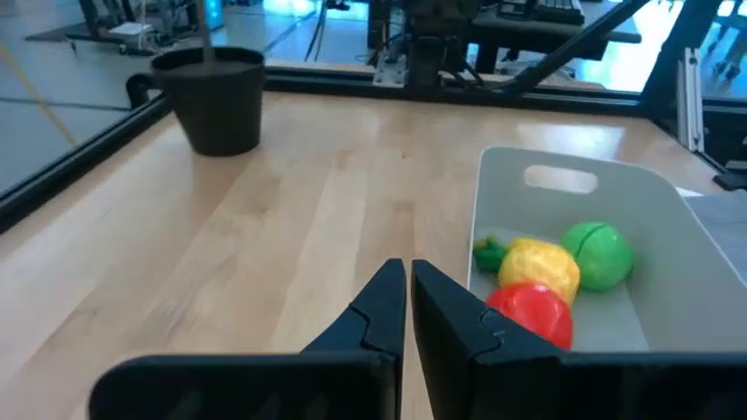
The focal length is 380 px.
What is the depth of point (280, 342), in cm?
24.6
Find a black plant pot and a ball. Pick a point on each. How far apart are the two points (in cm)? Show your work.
Black plant pot: pixel (214, 91), depth ≈ 37.5 cm
Ball: pixel (595, 243), depth ≈ 27.3 cm
Gap across the image ≈ 35.2 cm
Depth gap = 37.5 − 27.3 = 10.2 cm
Straight-line distance = √(gap across the image² + depth gap²) = √(35.2² + 10.2²) = 36.6 cm
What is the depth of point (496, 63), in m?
0.94
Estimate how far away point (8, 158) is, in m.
2.05
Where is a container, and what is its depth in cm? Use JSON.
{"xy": [672, 309], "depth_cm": 25.0}
